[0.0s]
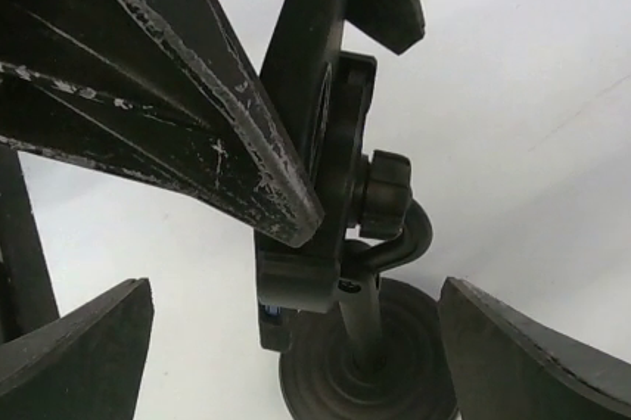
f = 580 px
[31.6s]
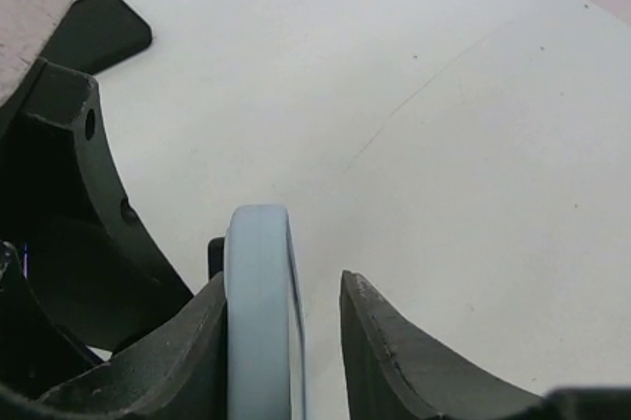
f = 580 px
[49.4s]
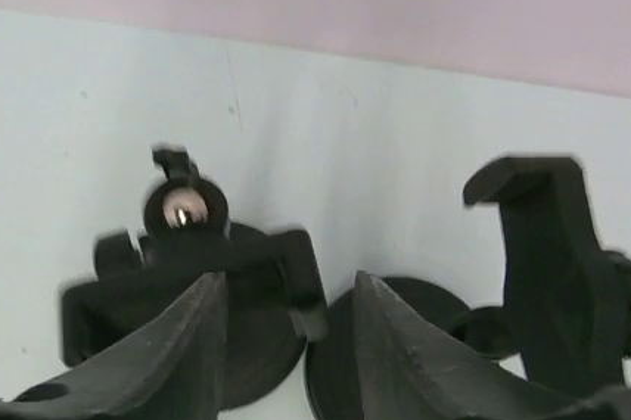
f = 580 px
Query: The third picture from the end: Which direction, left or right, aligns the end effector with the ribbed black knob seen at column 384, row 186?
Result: Hmm, right.
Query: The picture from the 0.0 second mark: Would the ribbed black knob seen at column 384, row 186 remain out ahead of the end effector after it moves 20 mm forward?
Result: yes
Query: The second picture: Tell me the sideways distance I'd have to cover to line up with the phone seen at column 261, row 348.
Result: 5 mm to the left, approximately.
